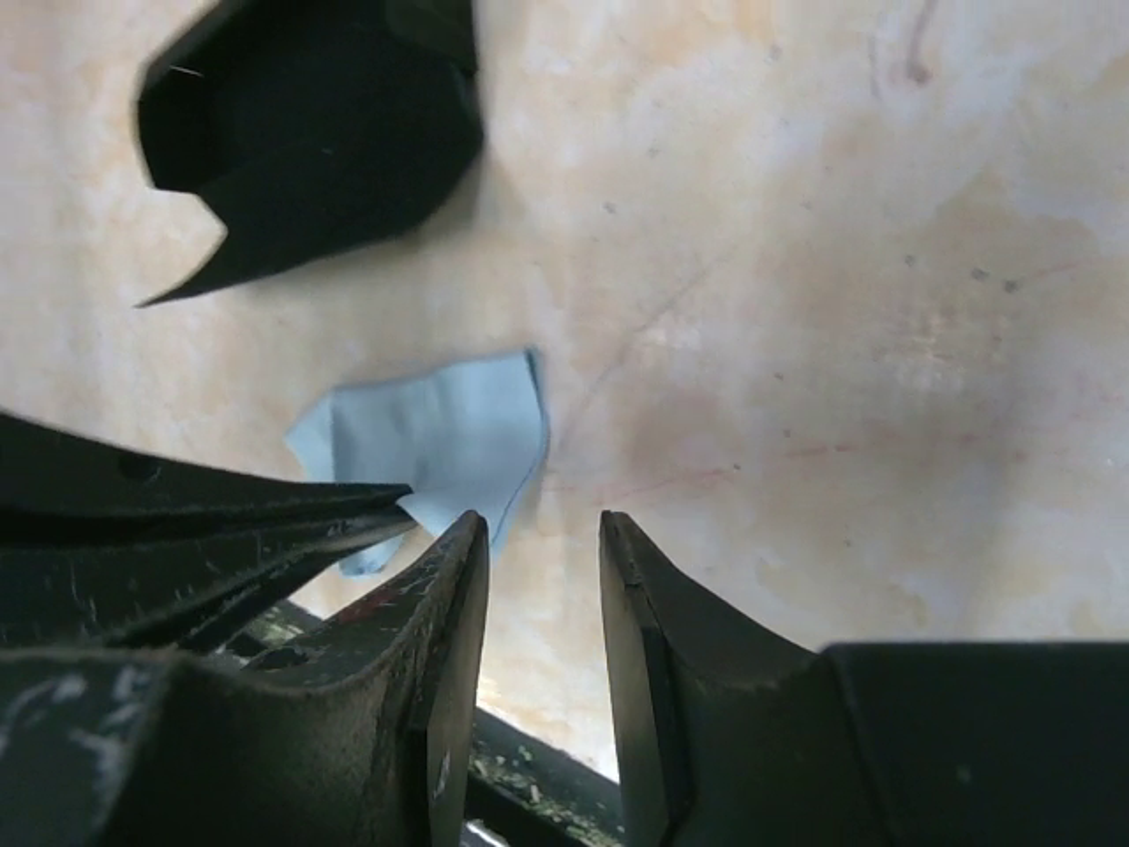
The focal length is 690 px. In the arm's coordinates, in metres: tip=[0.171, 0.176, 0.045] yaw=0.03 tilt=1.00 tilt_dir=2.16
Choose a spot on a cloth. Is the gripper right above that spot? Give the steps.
Cloth: pixel (441, 434)
Where the gripper would land: (641, 499)
Error right in the image ≈ -0.073 m
Error up in the image ≈ 0.012 m
Image right, in the arm's axes = (cos(yaw), sin(yaw)) = (cos(0.03), sin(0.03)) = (1.000, 0.030)
Image up, in the arm's axes = (-sin(yaw), cos(yaw)) = (-0.030, 1.000)
Move = error right * image right + error up * image up = -0.073 * (1.000, 0.030) + 0.012 * (-0.030, 1.000) = (-0.073, 0.010) m
Goal = tip + move = (0.171, 0.176) + (-0.073, 0.010) = (0.098, 0.186) m
Length of the move = sqrt((-0.073)^2 + 0.010^2) = 0.074 m
Lined up (within 0.02 m)? 0.074 >= 0.02, so no
